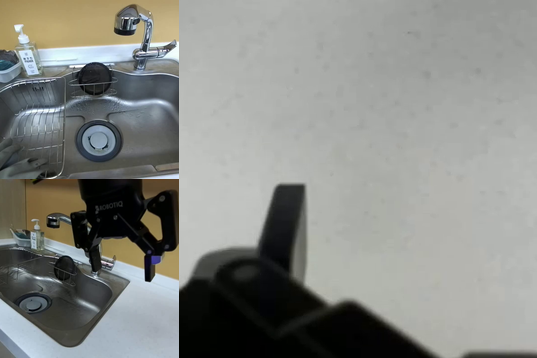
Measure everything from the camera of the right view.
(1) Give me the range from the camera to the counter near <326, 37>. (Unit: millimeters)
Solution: 365 millimeters
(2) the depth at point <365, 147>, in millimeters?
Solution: 402 millimeters
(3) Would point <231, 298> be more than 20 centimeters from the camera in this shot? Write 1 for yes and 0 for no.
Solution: 0
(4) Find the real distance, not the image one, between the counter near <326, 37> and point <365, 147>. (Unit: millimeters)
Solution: 74 millimeters
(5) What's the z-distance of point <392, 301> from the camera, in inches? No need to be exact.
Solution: 19 inches
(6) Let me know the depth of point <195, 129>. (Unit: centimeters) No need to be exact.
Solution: 43 centimeters
